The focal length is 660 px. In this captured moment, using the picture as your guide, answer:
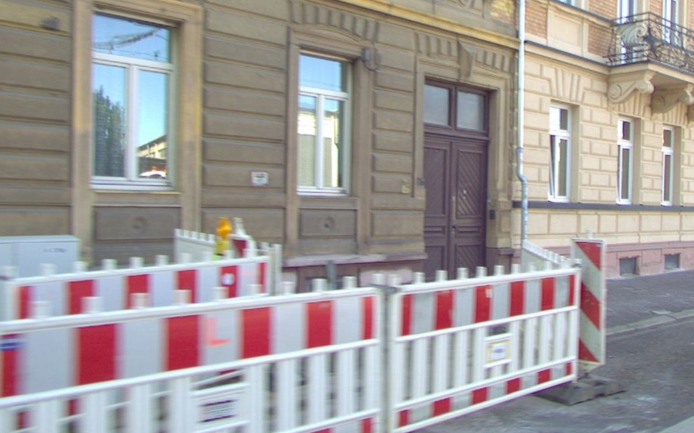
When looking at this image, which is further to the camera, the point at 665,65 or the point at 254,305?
the point at 665,65

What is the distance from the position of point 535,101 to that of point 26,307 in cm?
964

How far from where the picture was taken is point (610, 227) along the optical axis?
13.3 metres

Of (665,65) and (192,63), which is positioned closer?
(192,63)

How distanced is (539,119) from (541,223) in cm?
181

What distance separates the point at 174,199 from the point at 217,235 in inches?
25.6

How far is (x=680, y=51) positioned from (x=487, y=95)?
679 centimetres

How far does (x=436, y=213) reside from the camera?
10.5 meters

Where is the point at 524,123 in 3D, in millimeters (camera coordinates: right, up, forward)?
(3147, 1577, 11470)

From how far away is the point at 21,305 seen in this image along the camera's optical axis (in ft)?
12.8

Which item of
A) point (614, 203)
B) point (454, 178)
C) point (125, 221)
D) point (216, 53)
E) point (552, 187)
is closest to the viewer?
point (125, 221)

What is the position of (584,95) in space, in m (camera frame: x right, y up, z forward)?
(4.65, 2.28, 12.62)

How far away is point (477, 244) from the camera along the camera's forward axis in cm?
1121

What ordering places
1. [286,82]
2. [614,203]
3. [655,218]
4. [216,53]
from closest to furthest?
[216,53] → [286,82] → [614,203] → [655,218]

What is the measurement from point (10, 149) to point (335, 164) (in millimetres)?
4464

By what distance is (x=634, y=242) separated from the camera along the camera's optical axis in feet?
45.6

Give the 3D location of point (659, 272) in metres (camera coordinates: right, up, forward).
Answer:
(6.84, -1.18, 14.07)

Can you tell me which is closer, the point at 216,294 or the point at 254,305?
the point at 216,294

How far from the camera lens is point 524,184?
11.2 m

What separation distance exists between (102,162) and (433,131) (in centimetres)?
499

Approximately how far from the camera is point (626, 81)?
12.9 m

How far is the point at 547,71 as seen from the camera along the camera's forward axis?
465 inches

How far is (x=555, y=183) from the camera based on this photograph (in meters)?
12.5
